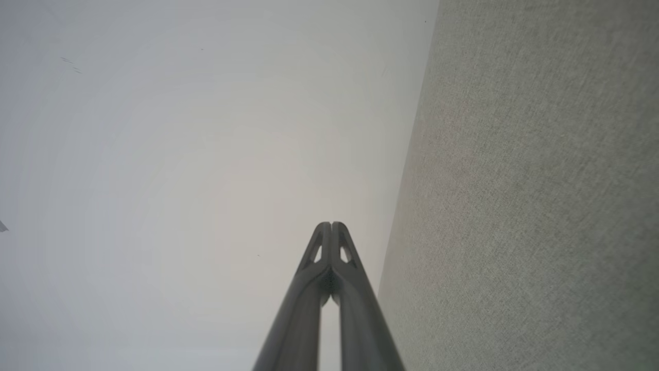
* **the surface at (438, 134) depth (from camera):** 26.8 centimeters
* **camera depth of the surface at (435, 165):** 27.0 centimeters
* **estimated depth of the surface at (202, 211):** 62.1 centimeters
